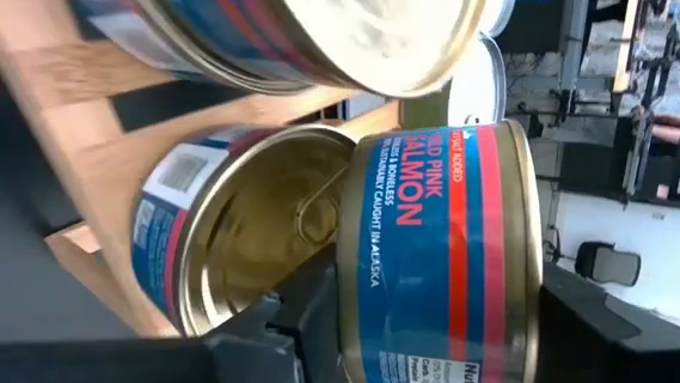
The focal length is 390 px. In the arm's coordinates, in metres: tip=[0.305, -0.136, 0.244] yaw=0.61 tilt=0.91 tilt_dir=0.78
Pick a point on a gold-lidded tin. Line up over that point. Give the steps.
Gold-lidded tin: at (258, 224)
Going straight down, the gripper lands at: (241, 215)
Offset right in the image ≈ -0.023 m, after correcting for the viewing angle (in raw pixels, the point is right of the landing spot)
Offset up in the image ≈ 0.010 m, after correcting for the viewing angle (in raw pixels, the point is below the landing spot)
Image right, in the arm's axes = (cos(yaw), sin(yaw)) = (cos(0.61), sin(0.61)) = (0.820, 0.573)
Image up, in the arm's axes = (-sin(yaw), cos(yaw)) = (-0.573, 0.820)
Move = offset right × image right + offset up × image up = -0.023 × (0.820, 0.573) + 0.010 × (-0.573, 0.820) = (-0.025, -0.005) m
New position = tip + move = (0.305, -0.136) + (-0.025, -0.005) = (0.280, -0.141) m
Length of the move = √((-0.025)² + (-0.005)²) = 0.025 m
Lined up to begin with (within 0.02 m)? 0.025 ≥ 0.02, so no
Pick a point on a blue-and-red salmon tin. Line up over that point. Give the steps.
Blue-and-red salmon tin: at (442, 224)
Going straight down, the gripper lands at: (241, 215)
Offset right in the image ≈ -0.014 m, after correcting for the viewing angle (in raw pixels, the point is right of the landing spot)
Offset up in the image ≈ 0.018 m, after correcting for the viewing angle (in raw pixels, the point is below the landing spot)
Image right, in the arm's axes = (cos(yaw), sin(yaw)) = (cos(0.61), sin(0.61)) = (0.820, 0.573)
Image up, in the arm's axes = (-sin(yaw), cos(yaw)) = (-0.573, 0.820)
Move = offset right × image right + offset up × image up = -0.014 × (0.820, 0.573) + 0.018 × (-0.573, 0.820) = (-0.022, 0.007) m
New position = tip + move = (0.305, -0.136) + (-0.022, 0.007) = (0.283, -0.129) m
Length of the move = √((-0.022)² + 0.007²) = 0.023 m
Lined up to begin with (within 0.02 m)? 0.023 ≥ 0.02, so no
